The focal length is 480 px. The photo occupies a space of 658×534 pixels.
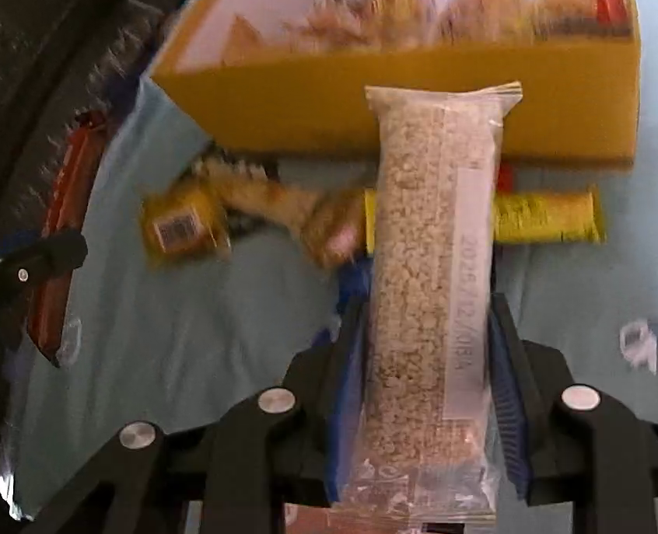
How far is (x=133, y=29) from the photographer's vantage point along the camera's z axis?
519 mm

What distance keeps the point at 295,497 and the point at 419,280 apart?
6.0cm

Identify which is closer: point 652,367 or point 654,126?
point 652,367

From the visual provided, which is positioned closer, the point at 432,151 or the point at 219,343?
the point at 432,151

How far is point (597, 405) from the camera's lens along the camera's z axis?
7.0cm

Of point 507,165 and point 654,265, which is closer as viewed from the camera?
point 654,265

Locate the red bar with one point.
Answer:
(67, 217)

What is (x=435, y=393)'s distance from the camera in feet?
0.369

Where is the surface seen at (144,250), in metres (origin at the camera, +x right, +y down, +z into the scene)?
(-0.185, -0.010, 0.453)

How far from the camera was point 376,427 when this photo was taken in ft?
0.385

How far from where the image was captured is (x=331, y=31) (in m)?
0.352

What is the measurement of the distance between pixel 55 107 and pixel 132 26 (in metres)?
0.146

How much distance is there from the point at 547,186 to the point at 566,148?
2.8 centimetres

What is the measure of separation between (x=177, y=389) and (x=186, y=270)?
0.103 metres

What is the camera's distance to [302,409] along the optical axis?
0.084 m

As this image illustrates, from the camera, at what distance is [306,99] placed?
307 mm

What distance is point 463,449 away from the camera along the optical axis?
11.3cm

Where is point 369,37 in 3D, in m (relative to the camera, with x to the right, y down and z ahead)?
(0.028, -0.181, 0.349)
